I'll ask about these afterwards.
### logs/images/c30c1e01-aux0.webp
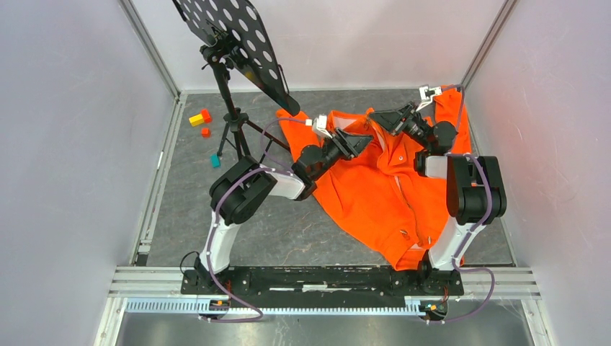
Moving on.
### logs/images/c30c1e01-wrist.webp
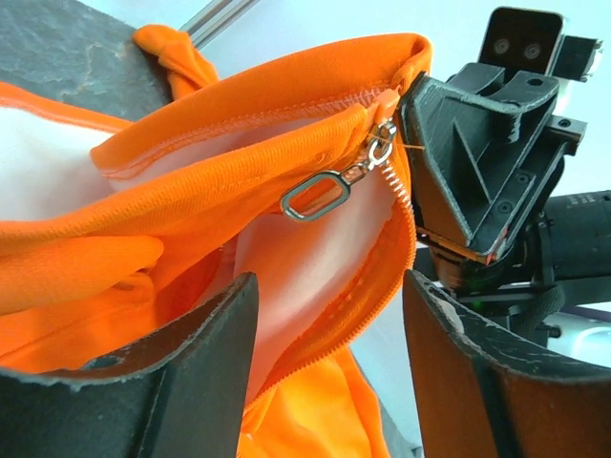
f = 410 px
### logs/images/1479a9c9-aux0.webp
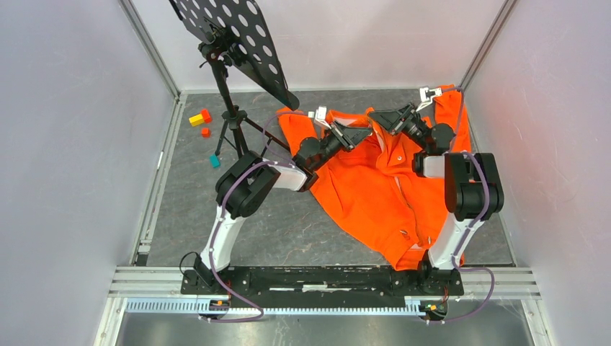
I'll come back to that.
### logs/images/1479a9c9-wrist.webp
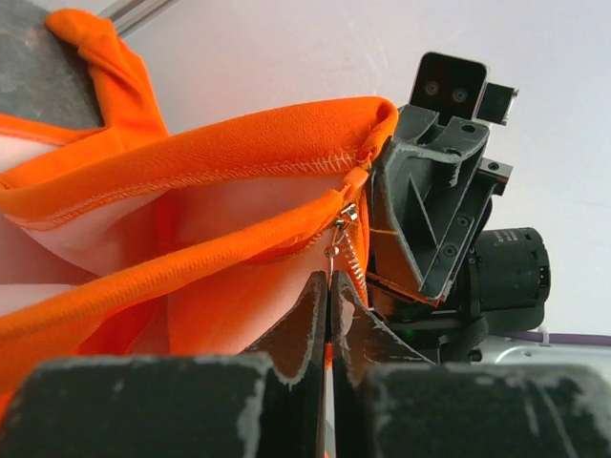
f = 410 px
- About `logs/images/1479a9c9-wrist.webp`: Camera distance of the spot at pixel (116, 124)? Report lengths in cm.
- 45.4 cm.
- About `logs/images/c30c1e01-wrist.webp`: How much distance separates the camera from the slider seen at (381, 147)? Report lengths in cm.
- 13.2 cm.
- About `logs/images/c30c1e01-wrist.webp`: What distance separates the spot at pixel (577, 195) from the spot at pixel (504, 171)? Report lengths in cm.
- 10.1 cm.
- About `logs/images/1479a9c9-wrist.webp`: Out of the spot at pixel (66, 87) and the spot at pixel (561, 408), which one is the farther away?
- The spot at pixel (66, 87).
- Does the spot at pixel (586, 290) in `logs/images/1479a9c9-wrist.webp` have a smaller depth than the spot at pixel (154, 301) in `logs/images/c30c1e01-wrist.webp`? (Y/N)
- N.
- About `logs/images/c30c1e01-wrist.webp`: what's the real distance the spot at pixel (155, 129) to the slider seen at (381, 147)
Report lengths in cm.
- 9.6 cm.
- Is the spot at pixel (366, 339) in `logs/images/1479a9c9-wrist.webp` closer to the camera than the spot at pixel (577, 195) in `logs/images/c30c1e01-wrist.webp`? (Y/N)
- Y.
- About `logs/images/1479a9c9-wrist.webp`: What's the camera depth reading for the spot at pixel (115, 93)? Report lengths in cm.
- 45.9 cm.
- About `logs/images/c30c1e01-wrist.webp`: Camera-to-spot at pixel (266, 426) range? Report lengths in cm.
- 33.3 cm.
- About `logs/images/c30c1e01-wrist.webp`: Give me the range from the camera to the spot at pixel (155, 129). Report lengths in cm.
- 17.3 cm.
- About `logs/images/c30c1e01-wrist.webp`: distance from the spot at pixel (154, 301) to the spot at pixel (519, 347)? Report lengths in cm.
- 26.9 cm.
